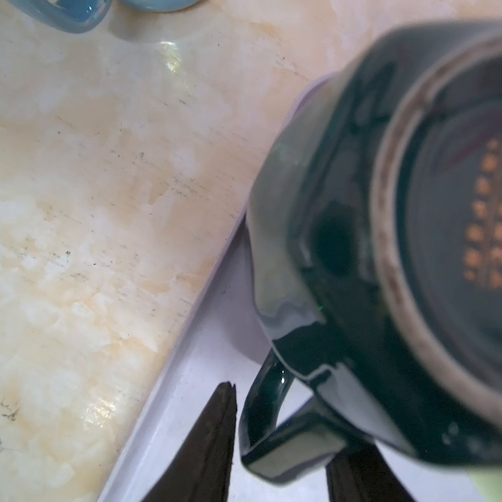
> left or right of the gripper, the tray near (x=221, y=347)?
Left
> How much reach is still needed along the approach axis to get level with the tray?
1.5 inches
